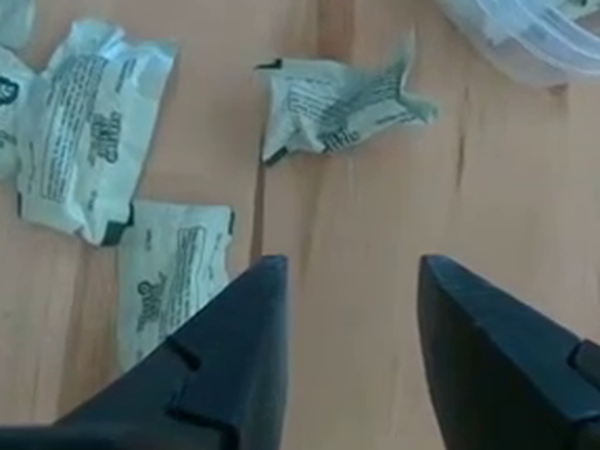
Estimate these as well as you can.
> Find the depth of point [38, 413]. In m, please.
0.168 m from the camera.
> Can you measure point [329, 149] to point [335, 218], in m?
Somewhere around 0.018 m.
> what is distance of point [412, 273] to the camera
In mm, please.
183 mm or so.
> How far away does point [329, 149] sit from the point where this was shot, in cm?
I'd say 18.0 cm.
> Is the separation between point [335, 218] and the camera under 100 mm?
nope
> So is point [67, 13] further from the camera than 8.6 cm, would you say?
yep
